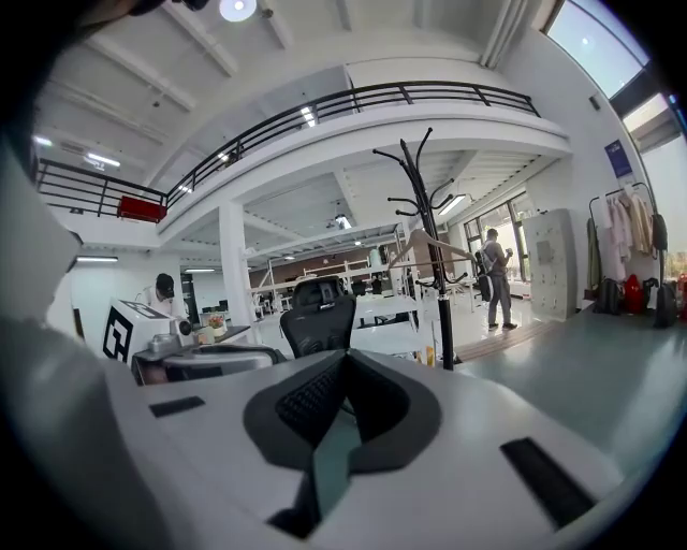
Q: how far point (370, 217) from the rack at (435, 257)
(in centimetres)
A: Just about 327.4 cm.
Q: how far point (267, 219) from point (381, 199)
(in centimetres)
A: Just about 254.4 cm.
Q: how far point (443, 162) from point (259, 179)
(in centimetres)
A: Just about 278.9 cm.
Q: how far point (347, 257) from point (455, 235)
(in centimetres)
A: Just about 376.0 cm.
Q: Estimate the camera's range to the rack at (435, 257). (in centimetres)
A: Roughly 64.5 cm.
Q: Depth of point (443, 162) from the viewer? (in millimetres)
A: Its depth is about 2120 mm.
